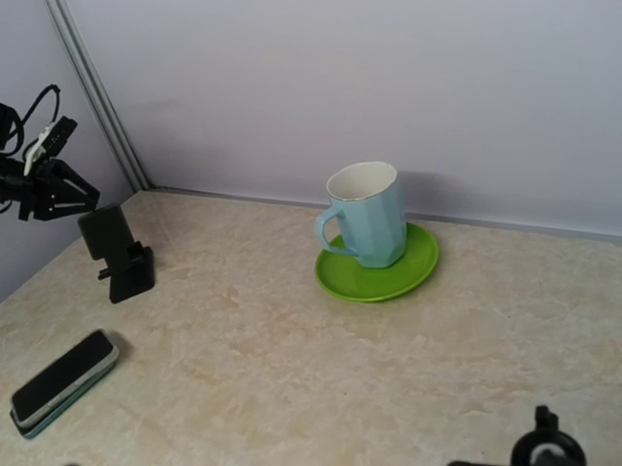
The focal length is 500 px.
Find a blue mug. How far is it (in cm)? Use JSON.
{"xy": [363, 233], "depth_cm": 55.2}
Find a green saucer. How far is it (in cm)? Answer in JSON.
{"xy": [351, 282], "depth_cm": 58.7}
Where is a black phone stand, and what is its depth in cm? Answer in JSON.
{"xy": [104, 228], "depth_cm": 68.9}
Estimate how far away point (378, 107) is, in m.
0.63
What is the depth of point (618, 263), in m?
0.49
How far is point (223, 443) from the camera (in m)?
0.45
